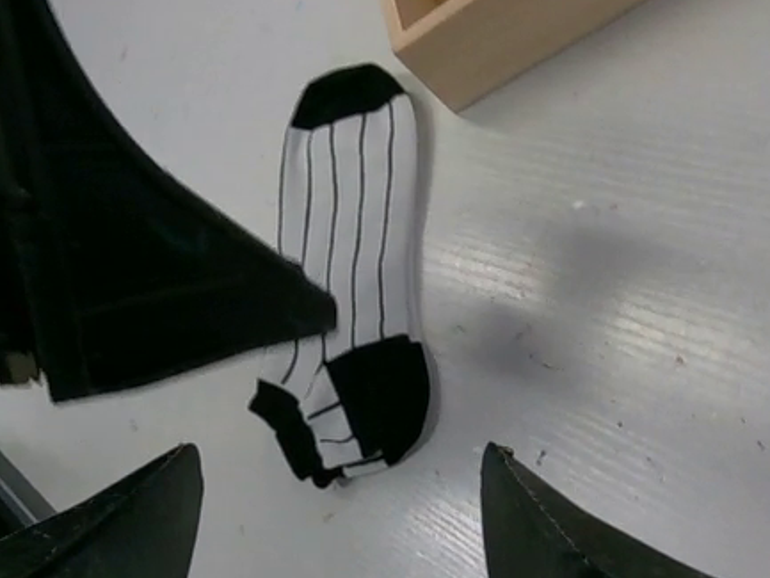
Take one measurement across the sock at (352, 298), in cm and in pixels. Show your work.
Real span ≈ 20.5 cm
Endpoints: (330, 480), (382, 69)
Span in pixels = sqrt((382 - 330)^2 + (480 - 69)^2) = 414 px
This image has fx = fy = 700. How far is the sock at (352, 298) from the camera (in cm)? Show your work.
Depth = focal length * real span / span in pixels = 700 * 20.5 / 414 = 34.7 cm
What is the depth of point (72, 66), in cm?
16.1
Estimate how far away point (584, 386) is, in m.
0.27
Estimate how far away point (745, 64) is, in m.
0.26
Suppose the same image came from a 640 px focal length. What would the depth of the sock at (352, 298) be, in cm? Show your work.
Depth = focal length * real span / span in pixels = 640 * 20.5 / 414 = 31.7 cm
